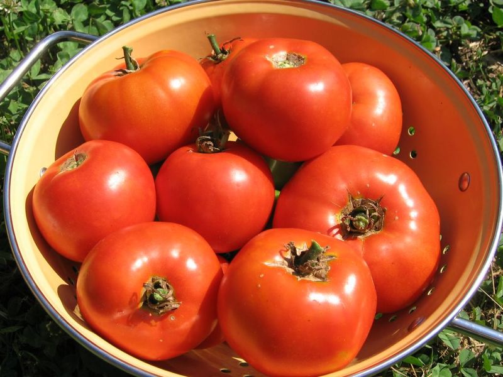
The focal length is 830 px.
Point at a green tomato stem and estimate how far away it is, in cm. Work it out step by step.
Pixel: (159, 296)
Opposite edges: (148, 281), (170, 310)
Apparent span = sqrt((170 - 148)^2 + (310 - 281)^2) = 36 px
True span: about 1.8 cm
Distance = focal length * true span / apparent span = 830 * 1.8 / 36 = 41.5 cm
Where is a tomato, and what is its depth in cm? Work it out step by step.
Pixel: (370, 217)
Opposite edges: (304, 163), (434, 273)
Apparent span = sqrt((434 - 304)^2 + (273 - 163)^2) = 170 px
True span: about 9.2 cm
Distance = focal length * true span / apparent span = 830 * 9.2 / 170 = 44.9 cm
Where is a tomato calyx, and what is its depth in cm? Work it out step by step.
Pixel: (307, 261)
Opposite edges: (281, 254), (329, 267)
Apparent span = sqrt((329 - 281)^2 + (267 - 254)^2) = 50 px
True span: about 2.3 cm
Distance = focal length * true span / apparent span = 830 * 2.3 / 50 = 38.2 cm
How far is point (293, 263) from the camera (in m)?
0.40
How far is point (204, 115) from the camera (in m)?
0.48
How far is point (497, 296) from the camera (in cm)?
54.8
